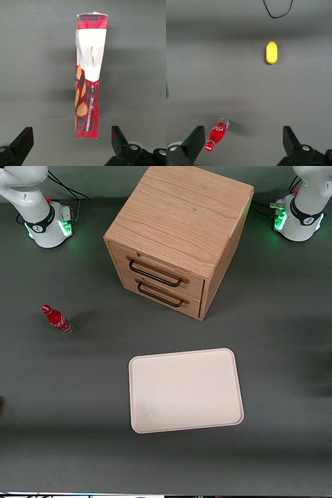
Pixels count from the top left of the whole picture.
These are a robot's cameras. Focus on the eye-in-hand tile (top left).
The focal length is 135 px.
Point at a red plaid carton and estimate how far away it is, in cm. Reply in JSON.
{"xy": [88, 74], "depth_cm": 21.1}
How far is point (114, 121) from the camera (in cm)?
35.7
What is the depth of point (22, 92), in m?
0.325
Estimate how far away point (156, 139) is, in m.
0.380
